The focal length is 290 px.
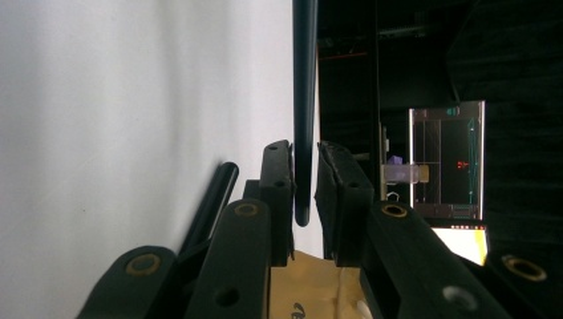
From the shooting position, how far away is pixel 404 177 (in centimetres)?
121.8

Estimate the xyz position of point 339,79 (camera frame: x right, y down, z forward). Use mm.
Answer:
(353, -484, 1752)

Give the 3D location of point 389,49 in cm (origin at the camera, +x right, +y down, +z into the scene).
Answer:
(70.1, -70.2, 185.5)

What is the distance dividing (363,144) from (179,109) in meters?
1.68

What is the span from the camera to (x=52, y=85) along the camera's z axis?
0.09 m

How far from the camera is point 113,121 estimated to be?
10.8cm

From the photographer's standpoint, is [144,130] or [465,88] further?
[465,88]

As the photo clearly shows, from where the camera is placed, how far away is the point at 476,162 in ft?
4.63

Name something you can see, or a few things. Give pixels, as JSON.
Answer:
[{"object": "rod", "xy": [303, 100]}]

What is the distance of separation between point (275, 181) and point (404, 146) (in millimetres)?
1626

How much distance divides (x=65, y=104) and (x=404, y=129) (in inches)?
64.16

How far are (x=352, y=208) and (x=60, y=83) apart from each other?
9.7cm

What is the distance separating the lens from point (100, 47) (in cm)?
10.3

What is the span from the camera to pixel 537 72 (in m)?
1.64

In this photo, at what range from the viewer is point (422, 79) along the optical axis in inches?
63.58

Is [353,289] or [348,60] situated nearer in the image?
[353,289]

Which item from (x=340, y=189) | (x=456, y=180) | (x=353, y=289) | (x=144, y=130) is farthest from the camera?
(x=456, y=180)

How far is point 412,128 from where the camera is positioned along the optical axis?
149.6 centimetres
